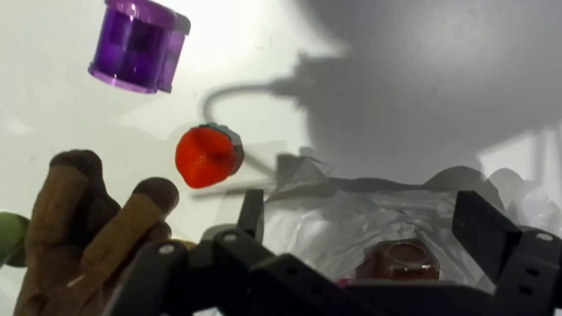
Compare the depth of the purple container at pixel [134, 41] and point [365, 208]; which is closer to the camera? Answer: the purple container at pixel [134, 41]
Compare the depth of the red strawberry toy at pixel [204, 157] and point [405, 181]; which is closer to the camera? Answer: the red strawberry toy at pixel [204, 157]
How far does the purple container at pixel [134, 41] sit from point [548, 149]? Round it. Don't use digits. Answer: thirty-five centimetres
